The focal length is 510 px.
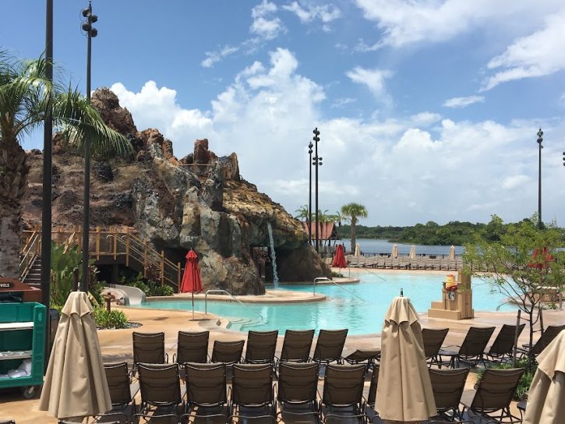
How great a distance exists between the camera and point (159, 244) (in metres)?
27.2

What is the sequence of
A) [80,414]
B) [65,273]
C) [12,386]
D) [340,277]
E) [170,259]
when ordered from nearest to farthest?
[80,414] < [12,386] < [65,273] < [170,259] < [340,277]

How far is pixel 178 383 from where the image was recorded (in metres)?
6.82

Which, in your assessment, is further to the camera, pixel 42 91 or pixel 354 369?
pixel 42 91

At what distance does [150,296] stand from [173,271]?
2660 millimetres

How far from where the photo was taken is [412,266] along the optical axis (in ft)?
147

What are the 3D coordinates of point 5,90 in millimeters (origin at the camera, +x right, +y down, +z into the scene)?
(-5023, -2208, 9203)

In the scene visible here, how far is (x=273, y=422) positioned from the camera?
6668 millimetres

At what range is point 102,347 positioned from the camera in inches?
469

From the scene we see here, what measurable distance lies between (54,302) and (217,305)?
7.94 m

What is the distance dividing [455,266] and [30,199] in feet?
112

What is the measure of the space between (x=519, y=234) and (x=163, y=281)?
1900 cm

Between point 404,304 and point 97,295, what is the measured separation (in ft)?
44.7

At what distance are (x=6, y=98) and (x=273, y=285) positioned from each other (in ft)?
80.7

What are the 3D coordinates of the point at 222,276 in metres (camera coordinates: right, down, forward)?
(-2.98, 3.19, 25.20)

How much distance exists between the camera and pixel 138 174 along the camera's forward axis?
30594mm

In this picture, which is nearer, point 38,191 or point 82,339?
point 82,339

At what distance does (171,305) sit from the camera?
22.5m

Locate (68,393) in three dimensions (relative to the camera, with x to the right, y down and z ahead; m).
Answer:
(-2.39, 2.04, 5.69)

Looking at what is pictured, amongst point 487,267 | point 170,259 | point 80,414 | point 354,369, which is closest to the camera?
point 80,414

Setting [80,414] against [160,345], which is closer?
[80,414]

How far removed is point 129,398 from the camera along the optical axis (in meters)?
6.91

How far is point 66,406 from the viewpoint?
18.5ft
